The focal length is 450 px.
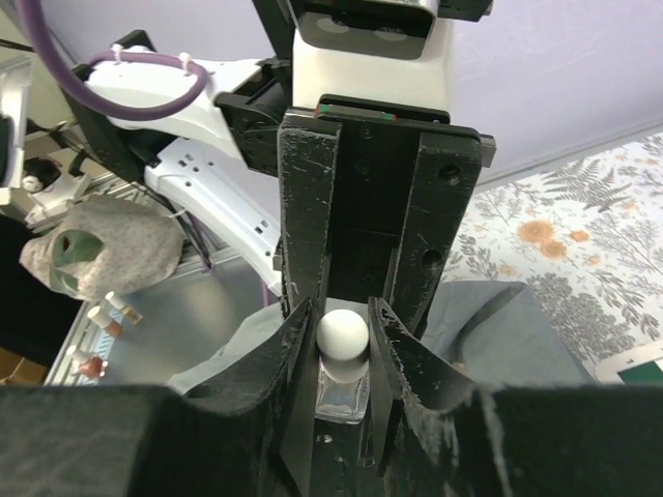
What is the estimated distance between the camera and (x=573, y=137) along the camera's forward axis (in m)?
0.754

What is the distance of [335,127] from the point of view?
0.154 metres

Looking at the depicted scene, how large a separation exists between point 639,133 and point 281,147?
2.386 ft

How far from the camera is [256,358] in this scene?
0.093 m

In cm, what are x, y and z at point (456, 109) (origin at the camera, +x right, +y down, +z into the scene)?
(20.1, -22.4, 71.5)

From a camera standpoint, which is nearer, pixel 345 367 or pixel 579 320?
pixel 345 367

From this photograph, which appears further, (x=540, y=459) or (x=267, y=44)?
(x=267, y=44)

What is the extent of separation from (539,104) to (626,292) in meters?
0.357

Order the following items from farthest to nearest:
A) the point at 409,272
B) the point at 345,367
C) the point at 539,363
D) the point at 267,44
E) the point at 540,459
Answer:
the point at 267,44
the point at 539,363
the point at 409,272
the point at 345,367
the point at 540,459

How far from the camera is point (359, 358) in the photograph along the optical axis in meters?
0.128

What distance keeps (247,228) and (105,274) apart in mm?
429

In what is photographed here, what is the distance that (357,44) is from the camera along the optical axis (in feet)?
0.492

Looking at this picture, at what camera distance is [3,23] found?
1.925 feet

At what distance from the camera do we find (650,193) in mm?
582

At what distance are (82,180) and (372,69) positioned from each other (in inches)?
53.16

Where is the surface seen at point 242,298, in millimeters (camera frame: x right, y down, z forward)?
(-144, 82, 736)

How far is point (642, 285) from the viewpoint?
1.617 feet

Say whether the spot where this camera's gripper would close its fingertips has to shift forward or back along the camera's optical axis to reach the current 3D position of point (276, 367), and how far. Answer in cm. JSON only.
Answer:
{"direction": "back", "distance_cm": 6.3}

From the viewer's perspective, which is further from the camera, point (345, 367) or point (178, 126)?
point (178, 126)

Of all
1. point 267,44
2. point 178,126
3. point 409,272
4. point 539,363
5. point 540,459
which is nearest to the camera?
point 540,459

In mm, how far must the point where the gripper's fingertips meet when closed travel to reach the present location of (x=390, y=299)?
27

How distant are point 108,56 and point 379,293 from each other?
1.140 feet

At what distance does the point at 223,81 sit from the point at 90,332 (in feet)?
2.137

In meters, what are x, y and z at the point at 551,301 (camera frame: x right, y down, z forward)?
(0.262, 0.064, 0.523)

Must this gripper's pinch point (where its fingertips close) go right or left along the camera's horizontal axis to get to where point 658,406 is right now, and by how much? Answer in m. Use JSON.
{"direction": "right", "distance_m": 0.020}

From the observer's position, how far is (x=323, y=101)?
16.7 cm

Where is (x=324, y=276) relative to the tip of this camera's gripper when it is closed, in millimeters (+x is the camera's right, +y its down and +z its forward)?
(-6, -9, 20)
